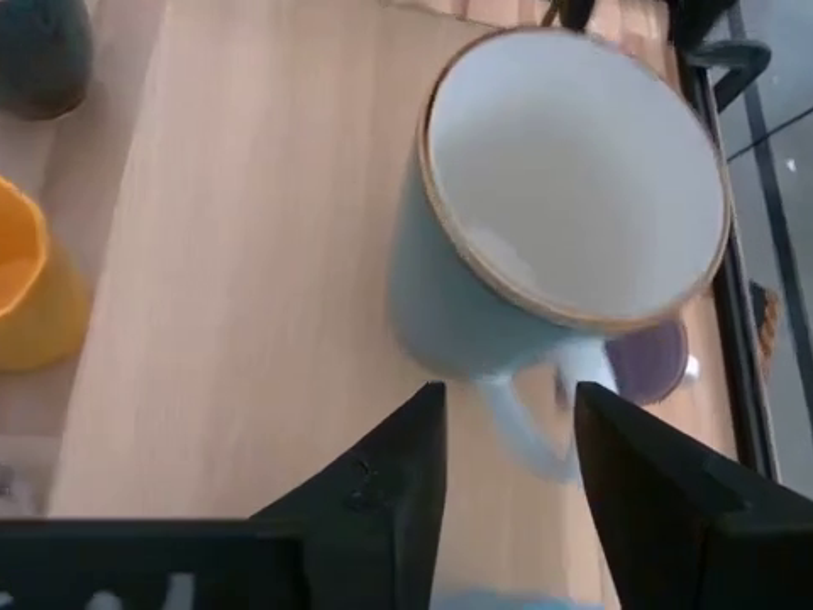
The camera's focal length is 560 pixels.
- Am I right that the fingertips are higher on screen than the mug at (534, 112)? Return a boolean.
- false
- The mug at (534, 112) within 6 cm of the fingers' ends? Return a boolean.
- false
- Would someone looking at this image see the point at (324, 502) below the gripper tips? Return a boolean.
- true
